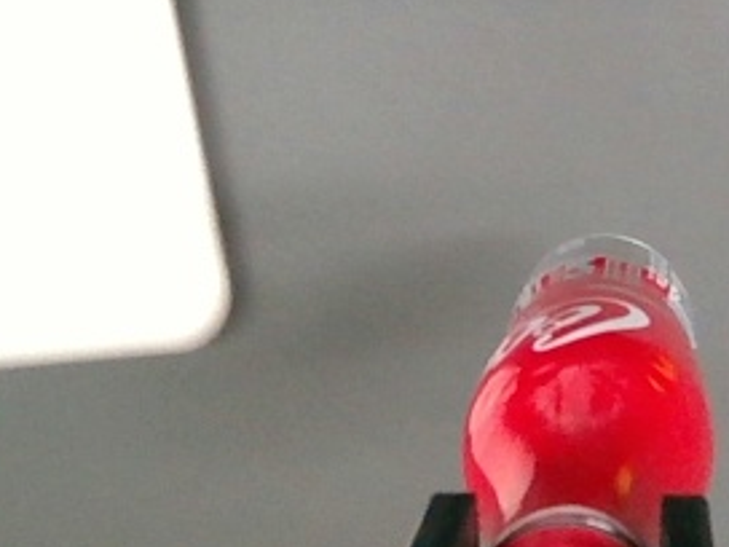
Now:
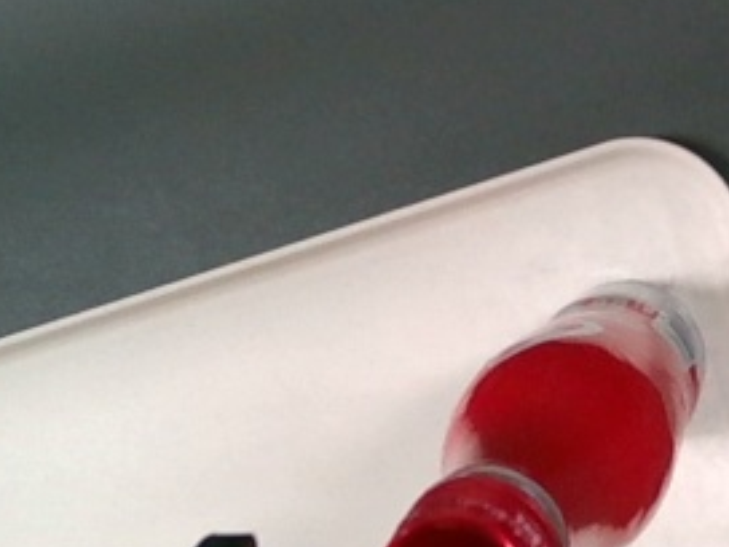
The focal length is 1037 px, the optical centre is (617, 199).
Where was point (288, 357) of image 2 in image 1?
out of view
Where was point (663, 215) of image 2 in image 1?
out of view
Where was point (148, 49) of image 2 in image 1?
out of view
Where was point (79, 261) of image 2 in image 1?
out of view
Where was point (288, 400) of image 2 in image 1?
out of view
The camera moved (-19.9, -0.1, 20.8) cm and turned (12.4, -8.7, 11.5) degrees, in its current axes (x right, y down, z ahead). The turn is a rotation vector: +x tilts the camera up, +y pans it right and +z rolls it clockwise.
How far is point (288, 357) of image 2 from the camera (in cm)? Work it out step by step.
Same point in image 1: out of view, so can't triangulate
Depth by eye ≈ 35.3 cm
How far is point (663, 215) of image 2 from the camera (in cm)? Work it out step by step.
Same point in image 1: out of view, so can't triangulate
Depth by eye ≈ 33.5 cm
